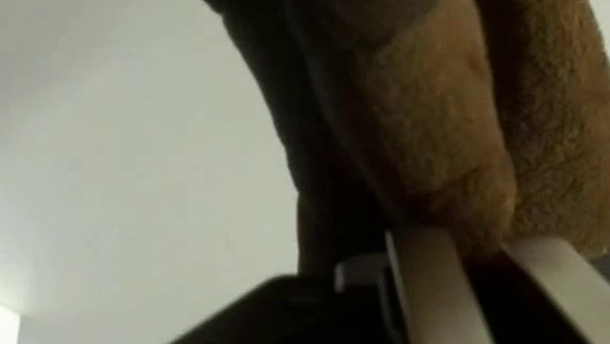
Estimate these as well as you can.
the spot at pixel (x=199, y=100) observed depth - 40.2 cm
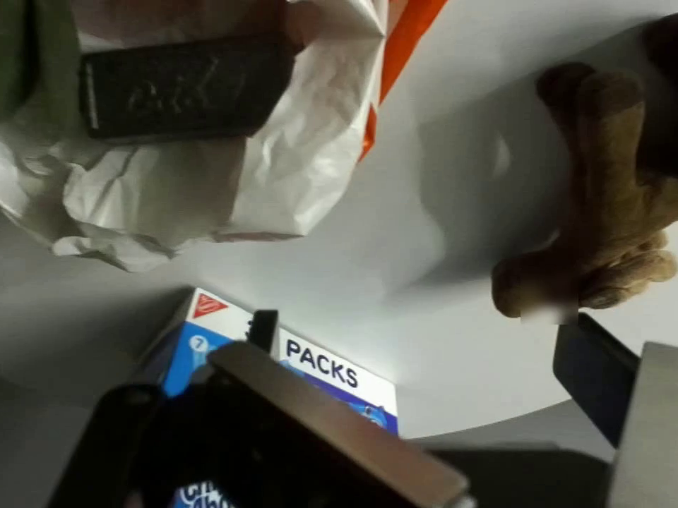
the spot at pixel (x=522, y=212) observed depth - 38.7 cm
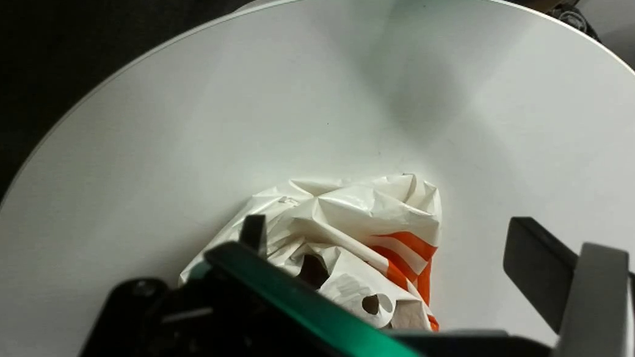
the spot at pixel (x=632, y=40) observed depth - 114.6 cm
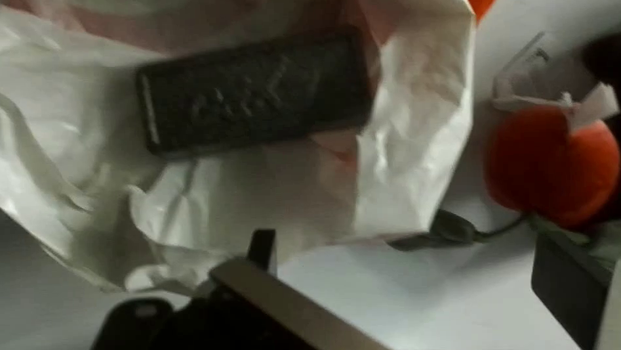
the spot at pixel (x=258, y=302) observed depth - 10.0 cm
